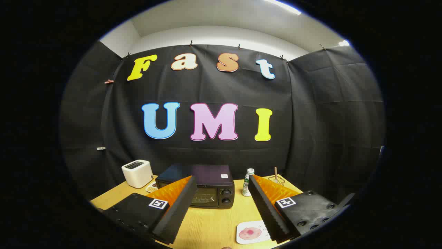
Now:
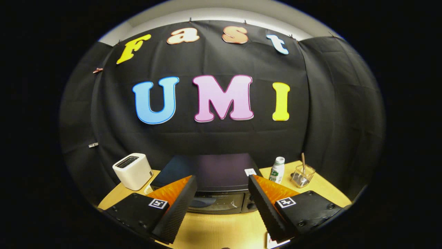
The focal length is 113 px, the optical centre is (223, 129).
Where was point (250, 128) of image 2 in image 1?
[235, 147]
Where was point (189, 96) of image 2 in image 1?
[187, 119]
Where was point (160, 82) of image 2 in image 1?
[165, 105]
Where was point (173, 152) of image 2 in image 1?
[172, 162]
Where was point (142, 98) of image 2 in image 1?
[149, 116]
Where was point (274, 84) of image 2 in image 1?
[257, 110]
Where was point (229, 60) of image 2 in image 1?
[220, 90]
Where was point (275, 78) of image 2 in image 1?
[259, 104]
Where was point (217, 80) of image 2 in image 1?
[209, 108]
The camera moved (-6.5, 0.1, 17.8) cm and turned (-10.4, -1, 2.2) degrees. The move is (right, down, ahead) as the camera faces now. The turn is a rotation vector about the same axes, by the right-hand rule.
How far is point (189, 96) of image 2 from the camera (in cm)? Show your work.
In image 1: (187, 119)
Lens distortion: too large to triangulate
Depth by eye: about 61.9 cm
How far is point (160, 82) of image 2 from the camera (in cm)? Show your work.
In image 1: (165, 105)
Lens distortion: too large to triangulate
Depth by eye: about 56.8 cm
